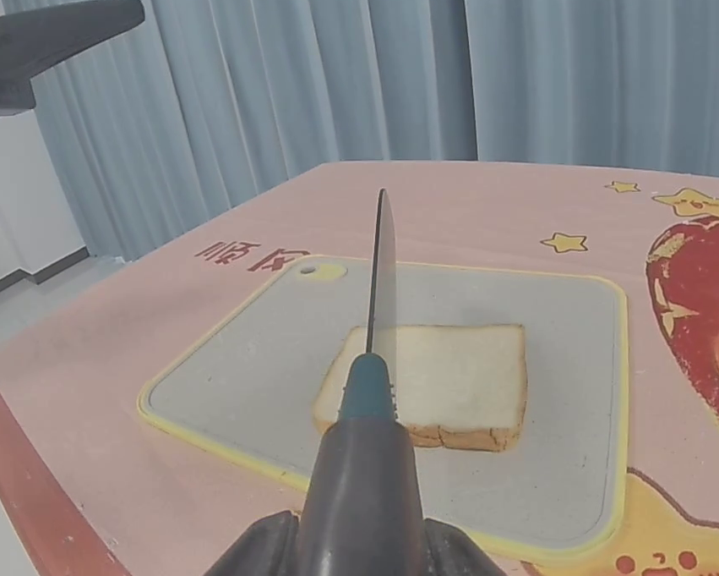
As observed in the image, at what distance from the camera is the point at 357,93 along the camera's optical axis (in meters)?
1.185

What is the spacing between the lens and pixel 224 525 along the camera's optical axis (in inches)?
6.43

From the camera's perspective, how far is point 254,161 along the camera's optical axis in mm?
1545

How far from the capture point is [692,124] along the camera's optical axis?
0.745m

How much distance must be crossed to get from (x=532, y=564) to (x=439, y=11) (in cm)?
107.4

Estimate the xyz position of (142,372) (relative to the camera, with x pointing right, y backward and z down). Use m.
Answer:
(-0.144, -0.270, 0.055)

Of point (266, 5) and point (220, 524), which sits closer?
point (220, 524)

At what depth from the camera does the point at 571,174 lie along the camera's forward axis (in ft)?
1.530

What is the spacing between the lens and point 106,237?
107.72 inches

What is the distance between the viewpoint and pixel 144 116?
5.876 ft

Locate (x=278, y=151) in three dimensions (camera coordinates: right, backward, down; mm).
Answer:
(-281, -1476, -471)

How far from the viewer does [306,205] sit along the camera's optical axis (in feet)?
1.712

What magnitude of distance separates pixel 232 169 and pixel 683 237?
159.3 cm

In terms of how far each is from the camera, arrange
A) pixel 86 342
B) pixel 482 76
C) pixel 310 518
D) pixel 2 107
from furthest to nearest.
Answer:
pixel 482 76 → pixel 86 342 → pixel 2 107 → pixel 310 518

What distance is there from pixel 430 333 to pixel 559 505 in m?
0.111

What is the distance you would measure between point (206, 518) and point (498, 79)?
3.325 ft

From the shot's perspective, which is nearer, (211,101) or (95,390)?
(95,390)

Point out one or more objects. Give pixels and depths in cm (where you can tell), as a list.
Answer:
- dark knife (377, 278)
- grey cutting board (550, 447): 16.7 cm
